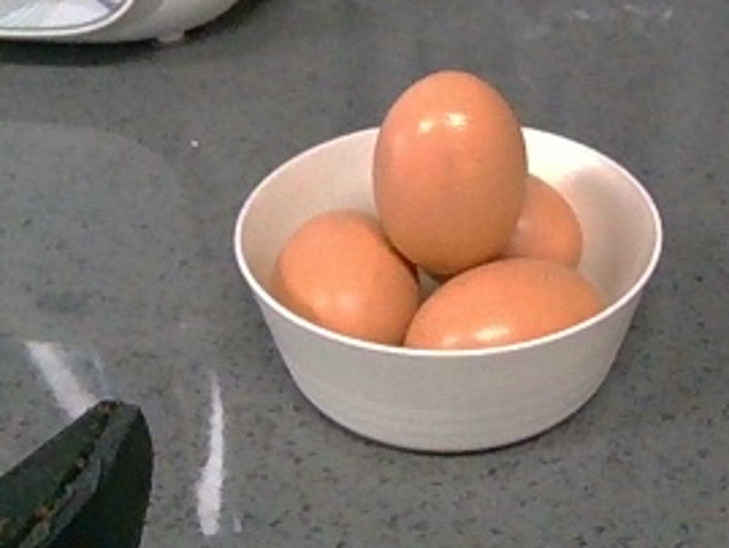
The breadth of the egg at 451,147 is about 1.6 in.
